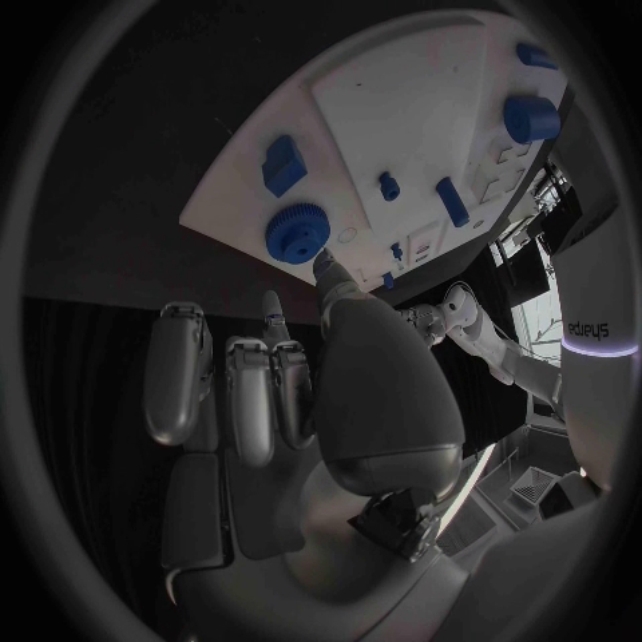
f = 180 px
Q: Can you tell if the gear at pixel (298, 234) is closer to the camera than the spot at pixel (273, 146)?
A: No
Q: Distance of the spot at pixel (183, 238) from the lens? Tell me briefly.
A: Approximately 12.6 centimetres.
Q: Range to the spot at pixel (233, 248)? Tell me briefly.
A: That's 16.3 centimetres.
Q: Can you see whether the spot at pixel (248, 224) or the spot at pixel (409, 146) is farther from the camera? Tell me briefly.
A: The spot at pixel (248, 224), by depth.
